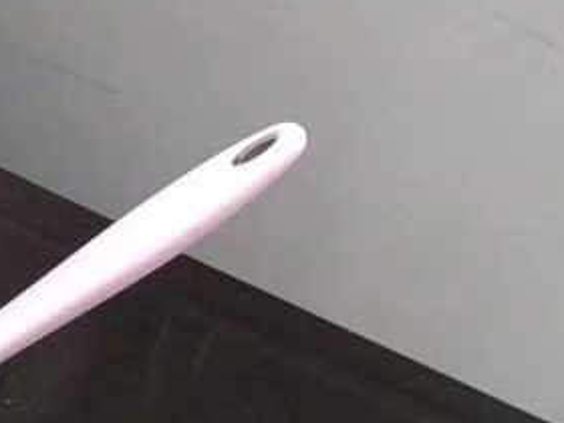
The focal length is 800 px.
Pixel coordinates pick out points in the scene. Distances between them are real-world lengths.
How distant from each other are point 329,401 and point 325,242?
15.51 inches

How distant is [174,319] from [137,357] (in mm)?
36

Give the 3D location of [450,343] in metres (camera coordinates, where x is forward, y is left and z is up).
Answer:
(0.796, -0.156, -0.125)

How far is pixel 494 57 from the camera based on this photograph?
680mm

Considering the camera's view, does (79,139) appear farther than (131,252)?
Yes

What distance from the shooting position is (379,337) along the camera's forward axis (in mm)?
802

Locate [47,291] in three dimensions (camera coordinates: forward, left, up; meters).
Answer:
(0.150, 0.046, -0.016)

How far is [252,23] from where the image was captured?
697mm

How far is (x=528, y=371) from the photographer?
2.606 feet

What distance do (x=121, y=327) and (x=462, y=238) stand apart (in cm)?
44.7

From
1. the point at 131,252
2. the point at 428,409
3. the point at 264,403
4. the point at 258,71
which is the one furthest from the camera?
the point at 258,71

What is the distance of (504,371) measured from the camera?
2.621 ft

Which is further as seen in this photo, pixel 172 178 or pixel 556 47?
pixel 172 178

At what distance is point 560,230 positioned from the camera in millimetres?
732

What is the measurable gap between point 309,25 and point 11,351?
1.883ft

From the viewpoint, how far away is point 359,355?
1.384 feet

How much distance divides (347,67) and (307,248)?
181 mm

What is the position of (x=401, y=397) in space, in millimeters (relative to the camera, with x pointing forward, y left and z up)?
(407, -57, -91)

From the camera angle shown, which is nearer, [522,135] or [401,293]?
[522,135]

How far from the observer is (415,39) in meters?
0.682

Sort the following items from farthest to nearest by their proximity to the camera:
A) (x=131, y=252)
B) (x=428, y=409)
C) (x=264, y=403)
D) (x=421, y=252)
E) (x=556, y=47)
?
(x=421, y=252) > (x=556, y=47) > (x=428, y=409) > (x=264, y=403) > (x=131, y=252)

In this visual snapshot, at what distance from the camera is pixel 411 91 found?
701 millimetres

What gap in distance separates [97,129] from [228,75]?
0.475ft
